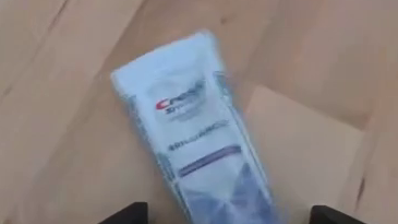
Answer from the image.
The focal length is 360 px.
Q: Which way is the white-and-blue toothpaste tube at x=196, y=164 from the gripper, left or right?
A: left
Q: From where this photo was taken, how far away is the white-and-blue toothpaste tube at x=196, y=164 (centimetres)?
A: 9.8
